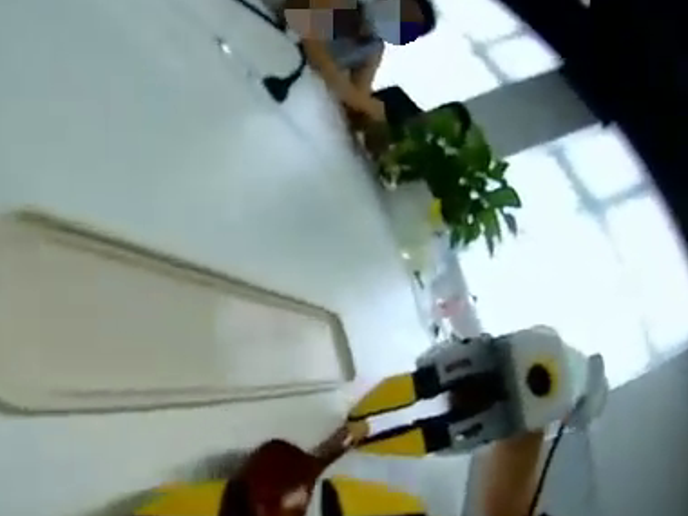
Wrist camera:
### At what distance from the camera does the point at (328,352) appear? I need it in centimeters.
about 24.6 cm

### Tell which is farther away: the point at (261,214) or the point at (495,113).
the point at (495,113)

### Along the viewing direction, how far away is the point at (536,196)? I need it in centimeters.
about 250.5 cm

### Looking at this photo, is the point at (187,305) farther from the camera than the point at (138,489)? Return a boolean.
true

### Between the point at (187,305) and the point at (495,113), how far is it? I need it in centimeters.
about 320.1 cm

### Could you tell me how far apart the point at (138,489) and the point at (328,352) really are? I need it in centimeters.
about 17.4 cm

### Distance of the point at (172,305) from the lens? I need it in centimeters.
about 12.8 cm

### Length of the straight line joining the point at (261,214) and the point at (172,305)? I need it in centimeters.
about 11.8 cm

